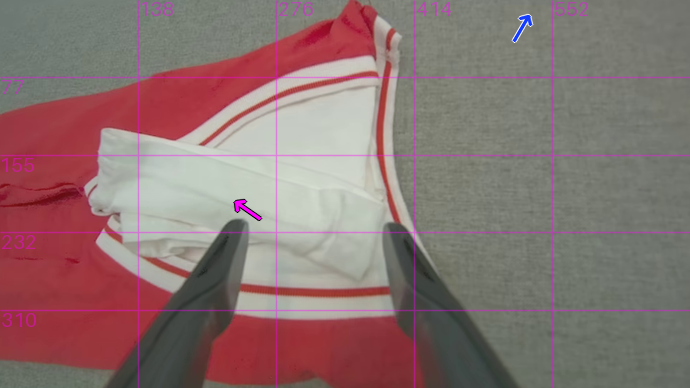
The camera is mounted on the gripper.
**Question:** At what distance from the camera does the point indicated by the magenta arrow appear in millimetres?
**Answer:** The depth is 148 millimeters.

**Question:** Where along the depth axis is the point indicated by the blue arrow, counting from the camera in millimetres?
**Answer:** 193 millimeters, roughly.

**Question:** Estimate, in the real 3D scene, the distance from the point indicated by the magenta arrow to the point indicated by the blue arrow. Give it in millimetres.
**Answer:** Straight line: 179 millimeters.

